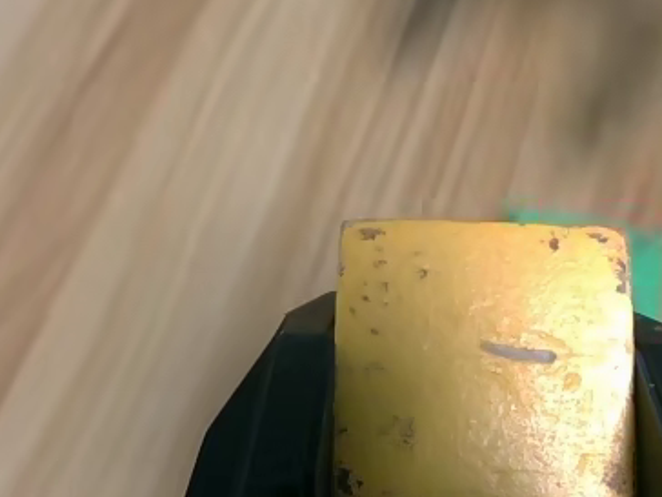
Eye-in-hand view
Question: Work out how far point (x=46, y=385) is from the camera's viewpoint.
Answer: around 0.245 m

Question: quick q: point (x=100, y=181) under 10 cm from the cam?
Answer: no

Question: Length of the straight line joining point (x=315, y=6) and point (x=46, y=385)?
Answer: around 0.176 m

